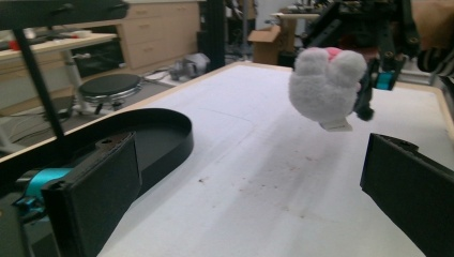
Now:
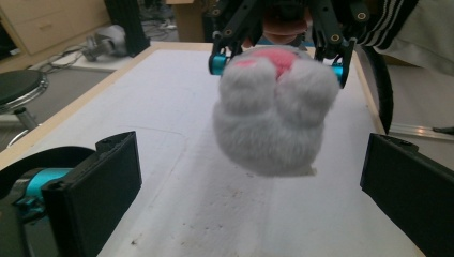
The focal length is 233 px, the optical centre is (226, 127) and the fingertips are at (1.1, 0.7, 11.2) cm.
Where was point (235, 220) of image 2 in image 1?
[289, 185]
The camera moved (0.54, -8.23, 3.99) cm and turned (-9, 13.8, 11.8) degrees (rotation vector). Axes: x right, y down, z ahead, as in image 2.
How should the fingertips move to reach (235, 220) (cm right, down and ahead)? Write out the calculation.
In image 1: (289, 185)
Lens distortion: small
With the camera's turn undone = (289, 185) rotated by (9, -13.8, -11.8) degrees = (237, 138)
Parallax in y = 138 − 220 = -82 px
Pixels from centre = 138 − 127 = 11 px
Depth = (focal length × move down − pixels from centre × move ahead) / parallax = (233 × (-8.23) − 11 × 3.99) / (-82) = (-1917.59 − 43.89) / (-82) = -1961.48 / (-82) = 23.9 cm
Right of the camera = (x − centre x) × depth / focal length = (235 − 226) × 23.9 / 233 = 0.9 cm
Down from the camera = (y − centre y) × depth / focal length = (220 − 127) × 23.9 / 233 = 9.5 cm
Offset = (right, down, depth) − fingertips = (0.9, 9.5, 23.9) − (1.1, 0.7, 11.2) = (-0.2, 8.8, 12.7) cm
Between the fingers? no
